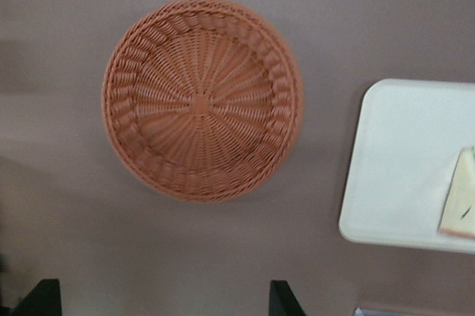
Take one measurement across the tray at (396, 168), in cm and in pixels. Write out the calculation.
Physical span ≈ 27.2 cm
Edges: (410, 246), (420, 81)
Span in the image = √((420 - 410)² + (246 - 81)²) = 165 px
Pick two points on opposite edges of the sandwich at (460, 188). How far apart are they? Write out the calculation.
Physical span ≈ 14.1 cm
Edges: (460, 151), (460, 236)
Span in the image = 236 - 151 = 85 px
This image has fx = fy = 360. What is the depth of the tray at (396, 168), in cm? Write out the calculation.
Distance from the camera = focal length × physical span / span in the image = 360 × 27.2 / 165 = 59.3 cm
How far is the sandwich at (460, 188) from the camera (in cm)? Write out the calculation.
Distance from the camera = focal length × physical span / span in the image = 360 × 14.1 / 85 = 59.7 cm
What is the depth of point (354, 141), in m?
0.56
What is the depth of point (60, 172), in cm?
62.9
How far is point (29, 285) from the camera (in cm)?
70.9
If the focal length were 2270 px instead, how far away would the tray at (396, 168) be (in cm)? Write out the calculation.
Distance from the camera = focal length × physical span / span in the image = 2270 × 27.2 / 165 = 374.2 cm
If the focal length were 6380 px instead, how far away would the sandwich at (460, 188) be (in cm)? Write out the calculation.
Distance from the camera = focal length × physical span / span in the image = 6380 × 14.1 / 85 = 1058.3 cm
